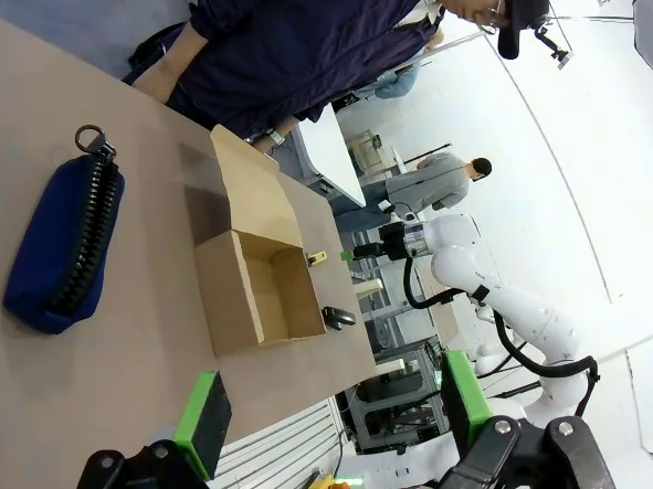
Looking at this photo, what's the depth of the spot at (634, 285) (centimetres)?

308.8 cm.

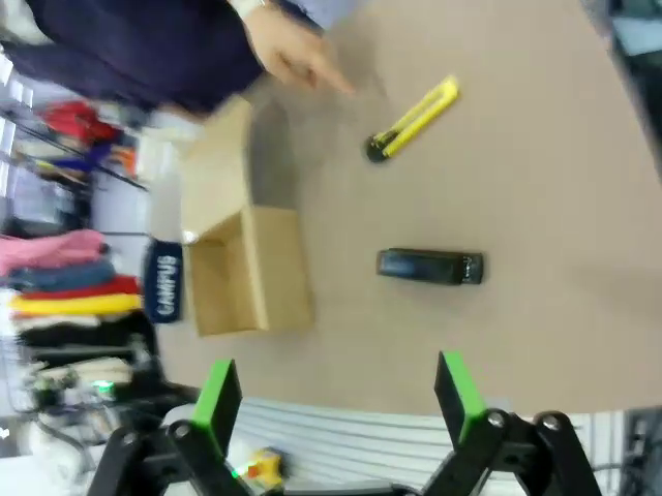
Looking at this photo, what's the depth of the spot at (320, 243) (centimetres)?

54.6 cm.

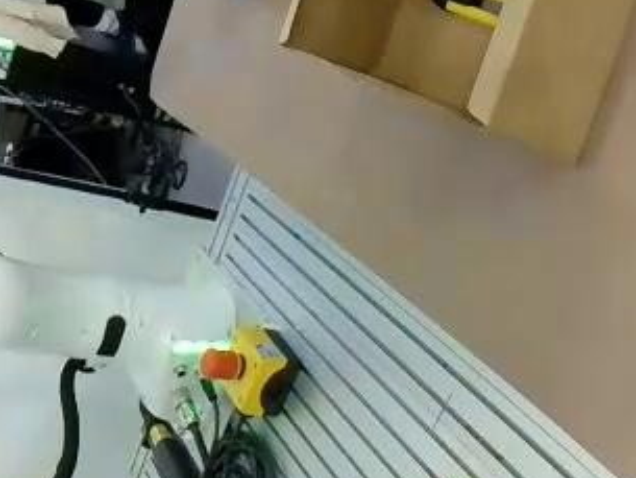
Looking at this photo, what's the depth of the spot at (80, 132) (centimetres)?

321.4 cm.

